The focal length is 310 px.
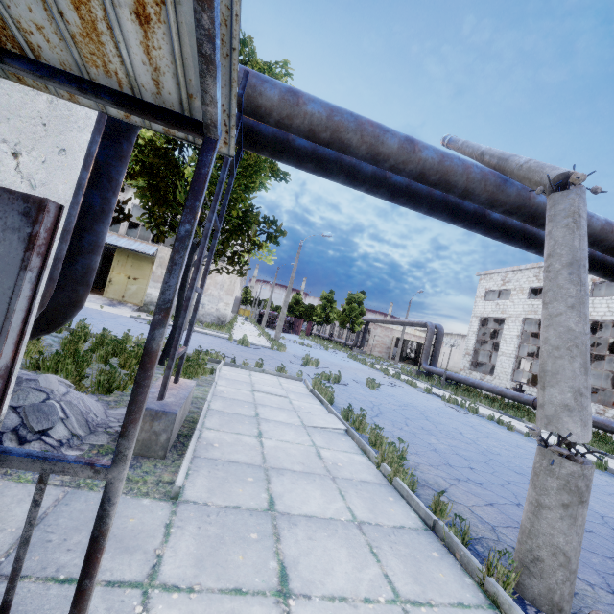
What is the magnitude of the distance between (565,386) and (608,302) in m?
22.6

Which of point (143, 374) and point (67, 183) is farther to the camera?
point (67, 183)

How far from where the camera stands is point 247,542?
9.24ft

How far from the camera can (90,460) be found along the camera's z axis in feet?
5.31

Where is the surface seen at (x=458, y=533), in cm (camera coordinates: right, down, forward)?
(172, 258, 349)

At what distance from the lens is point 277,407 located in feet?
24.2

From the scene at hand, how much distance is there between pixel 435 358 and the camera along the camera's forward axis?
28344 millimetres

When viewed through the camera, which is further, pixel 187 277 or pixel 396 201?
pixel 187 277

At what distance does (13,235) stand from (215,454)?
3.96 metres

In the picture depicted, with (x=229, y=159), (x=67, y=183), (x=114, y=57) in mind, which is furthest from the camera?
(x=229, y=159)

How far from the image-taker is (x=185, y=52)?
137 cm

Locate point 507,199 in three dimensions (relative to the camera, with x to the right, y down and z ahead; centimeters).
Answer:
(334, -180, 512)

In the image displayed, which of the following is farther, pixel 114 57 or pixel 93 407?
pixel 93 407

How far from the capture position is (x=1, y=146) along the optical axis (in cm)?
220

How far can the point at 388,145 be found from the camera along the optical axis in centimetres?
462

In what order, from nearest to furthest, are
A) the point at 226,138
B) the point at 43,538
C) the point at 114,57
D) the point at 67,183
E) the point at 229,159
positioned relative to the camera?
the point at 114,57, the point at 226,138, the point at 43,538, the point at 67,183, the point at 229,159

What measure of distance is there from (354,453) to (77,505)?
4238mm

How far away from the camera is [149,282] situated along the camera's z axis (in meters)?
24.0

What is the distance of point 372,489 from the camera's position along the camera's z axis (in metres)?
4.43

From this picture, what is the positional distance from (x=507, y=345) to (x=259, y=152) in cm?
2694

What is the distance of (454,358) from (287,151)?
2534 inches

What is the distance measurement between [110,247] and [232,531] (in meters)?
26.6

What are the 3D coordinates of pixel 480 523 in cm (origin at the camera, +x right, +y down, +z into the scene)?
(240, 299, 425)
